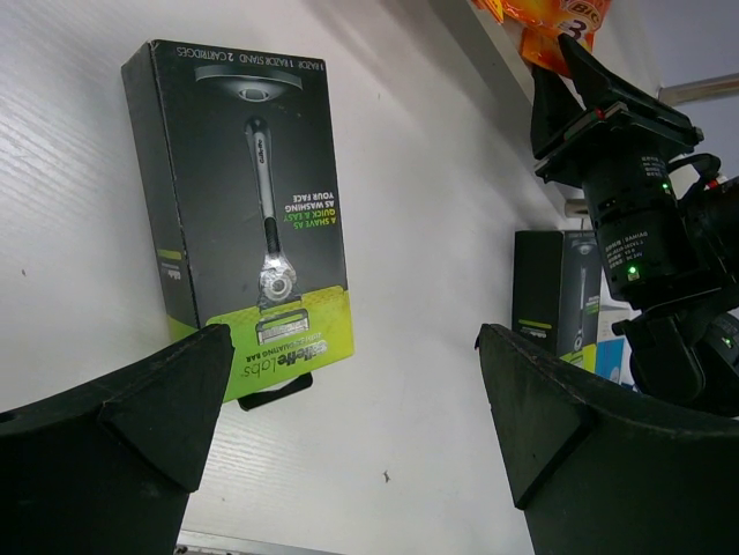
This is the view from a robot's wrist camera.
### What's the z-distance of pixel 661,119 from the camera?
Looks like 32.2 centimeters.

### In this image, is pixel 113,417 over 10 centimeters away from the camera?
no

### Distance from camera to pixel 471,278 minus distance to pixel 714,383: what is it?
17.7 centimeters, approximately.

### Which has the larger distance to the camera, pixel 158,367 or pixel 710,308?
Pixel 710,308 is further.

